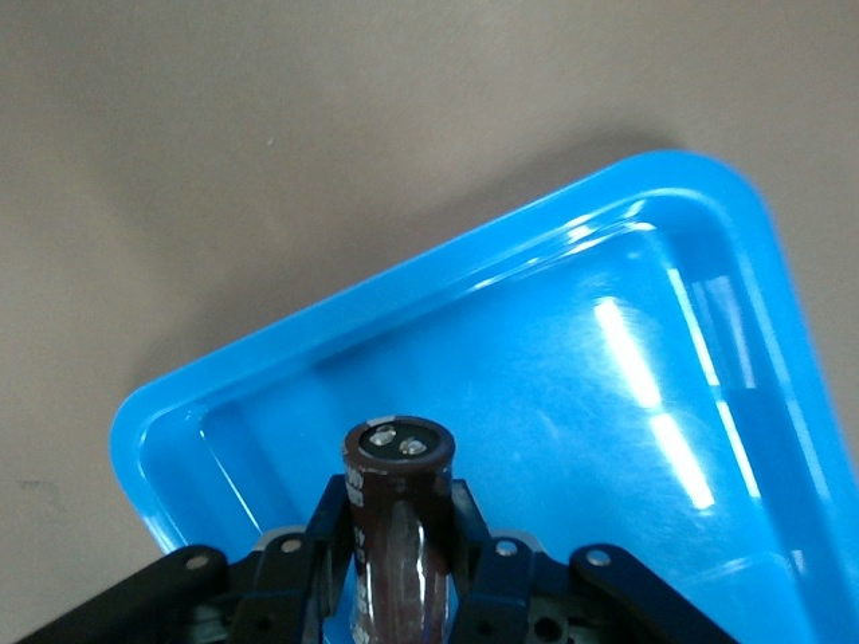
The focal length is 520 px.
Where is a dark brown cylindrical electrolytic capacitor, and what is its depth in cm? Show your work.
Position in the image: (397, 456)
Edge pixels: (355, 529), (450, 529)
Size in the image = 450 − 355 = 95 px
Actual size ≈ 2.5 cm
Distance = focal length × actual size ÷ size in the image = 520 × 2.5 ÷ 95 = 13.7 cm
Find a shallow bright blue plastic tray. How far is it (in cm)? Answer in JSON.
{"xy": [607, 348], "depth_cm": 20.7}
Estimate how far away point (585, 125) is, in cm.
18.8
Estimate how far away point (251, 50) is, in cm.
19.3
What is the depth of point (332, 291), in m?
0.214
